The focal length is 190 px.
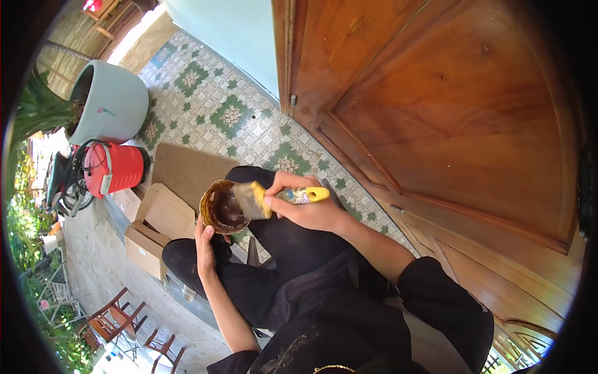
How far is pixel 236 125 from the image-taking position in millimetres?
937

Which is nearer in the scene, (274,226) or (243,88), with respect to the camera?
(274,226)

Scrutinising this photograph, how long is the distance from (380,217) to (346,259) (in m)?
0.74

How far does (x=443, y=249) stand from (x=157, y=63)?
1.97 m

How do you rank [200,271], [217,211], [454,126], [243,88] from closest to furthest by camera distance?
[454,126] → [200,271] → [217,211] → [243,88]

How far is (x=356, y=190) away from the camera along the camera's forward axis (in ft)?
3.37

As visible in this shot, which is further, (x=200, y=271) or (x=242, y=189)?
(x=200, y=271)

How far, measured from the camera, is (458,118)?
0.17 metres

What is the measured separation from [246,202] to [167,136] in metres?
0.96

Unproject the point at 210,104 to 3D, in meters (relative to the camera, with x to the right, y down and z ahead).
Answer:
(-0.500, -0.484, 0.902)

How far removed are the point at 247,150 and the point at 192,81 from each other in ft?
1.92

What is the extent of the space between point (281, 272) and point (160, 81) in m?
1.33

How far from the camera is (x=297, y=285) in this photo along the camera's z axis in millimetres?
415

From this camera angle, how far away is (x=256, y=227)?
0.52 m

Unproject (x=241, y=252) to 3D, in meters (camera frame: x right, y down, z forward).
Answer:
(-0.331, 0.348, 1.013)

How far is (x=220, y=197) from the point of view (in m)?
0.47

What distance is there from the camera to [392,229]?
42.52 inches

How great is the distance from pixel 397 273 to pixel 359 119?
37.7cm

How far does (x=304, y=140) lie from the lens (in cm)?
96.7

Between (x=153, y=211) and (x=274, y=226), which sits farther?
(x=153, y=211)

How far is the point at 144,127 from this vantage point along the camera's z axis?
88.8 centimetres

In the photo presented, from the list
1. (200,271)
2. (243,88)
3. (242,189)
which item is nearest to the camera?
(242,189)

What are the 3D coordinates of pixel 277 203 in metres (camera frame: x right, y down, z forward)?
(-0.034, 0.018, 0.292)
